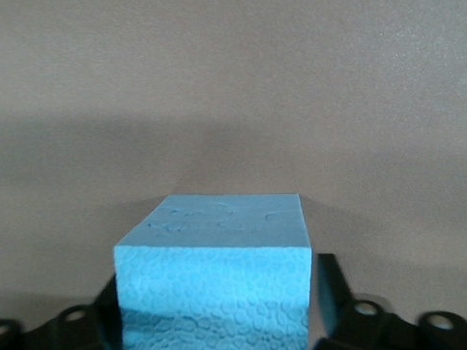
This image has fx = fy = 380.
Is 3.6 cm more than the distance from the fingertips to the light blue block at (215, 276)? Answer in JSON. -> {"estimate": false}
